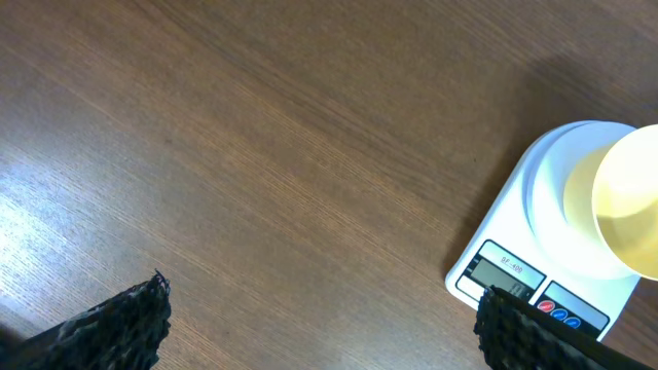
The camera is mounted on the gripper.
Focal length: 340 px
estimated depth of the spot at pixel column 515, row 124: 33.7 centimetres.
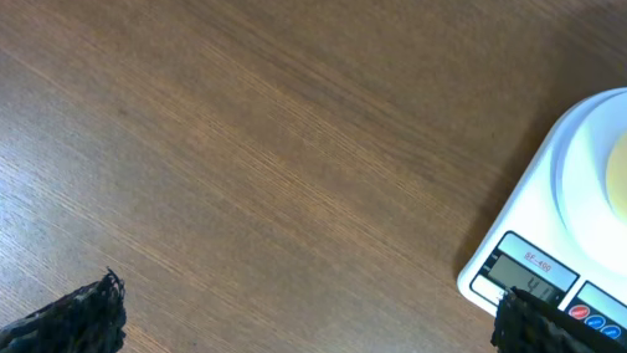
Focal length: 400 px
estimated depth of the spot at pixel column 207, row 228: 31.6 centimetres.
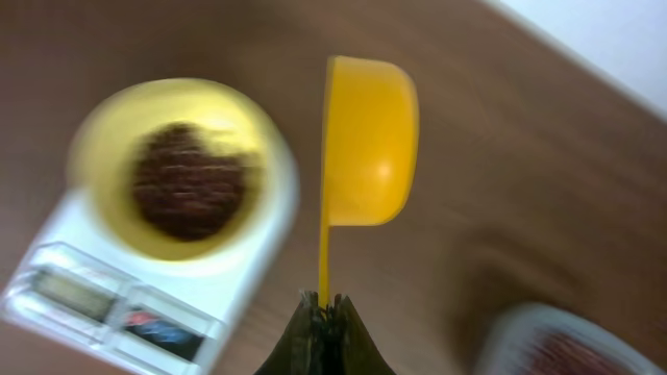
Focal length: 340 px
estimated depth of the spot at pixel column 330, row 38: 33.9 centimetres.
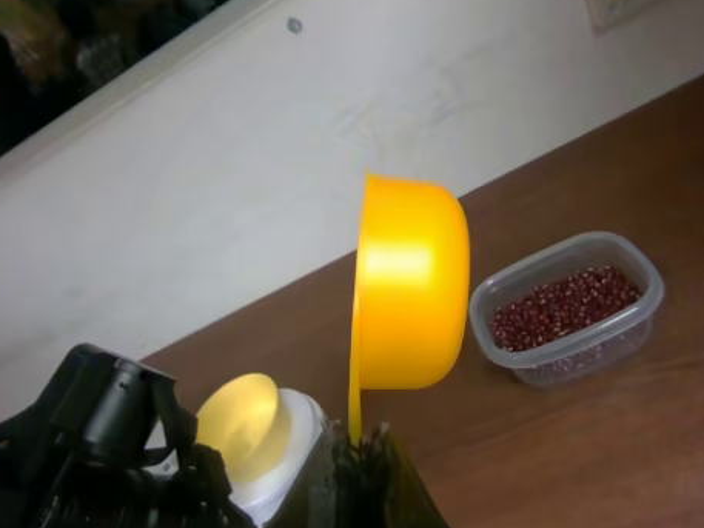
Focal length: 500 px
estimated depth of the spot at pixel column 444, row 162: 74.4 centimetres.
